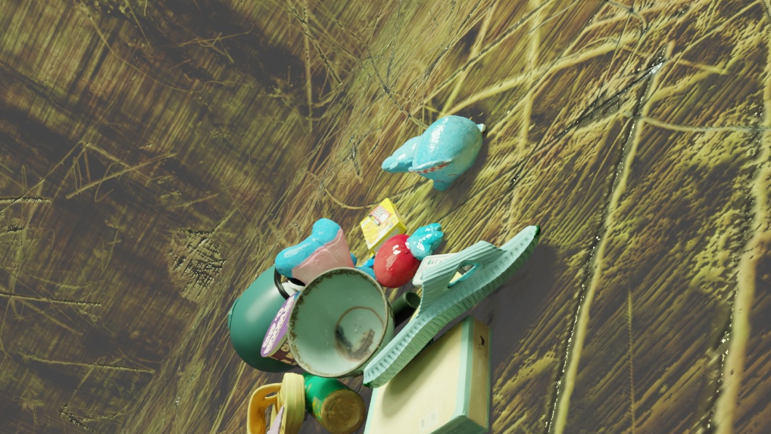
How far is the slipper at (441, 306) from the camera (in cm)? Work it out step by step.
Edge pixels: (363, 378), (539, 227)
Physical span across the view ≈ 27.1 cm
Span in pixels = √((539 − 363)² + (378 − 227)²) = 232 px
Focal length ≈ 690 px
Depth = focal length × physical span ÷ span in pixels = 690 × 27.1 ÷ 232 = 80.6 cm
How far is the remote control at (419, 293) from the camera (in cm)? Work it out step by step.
Edge pixels: (407, 322), (463, 272)
Physical span across the view ≈ 9.7 cm
Span in pixels = √((463 − 407)² + (322 − 272)²) = 75 px
Depth = focal length × physical span ÷ span in pixels = 690 × 9.7 ÷ 75 = 89.2 cm
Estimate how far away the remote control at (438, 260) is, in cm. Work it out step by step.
Edge pixels: (412, 278), (471, 267)
Physical span across the view ≈ 8.4 cm
Span in pixels = √((471 − 412)² + (278 − 267)²) = 60 px
Depth = focal length × physical span ÷ span in pixels = 690 × 8.4 ÷ 60 = 96.6 cm
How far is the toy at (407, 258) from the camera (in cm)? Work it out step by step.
Edge pixels: (437, 222), (383, 286)
Physical span across the view ≈ 13.0 cm
Span in pixels = √((437 − 383)² + (286 − 222)²) = 84 px
Depth = focal length × physical span ÷ span in pixels = 690 × 13.0 ÷ 84 = 106.8 cm
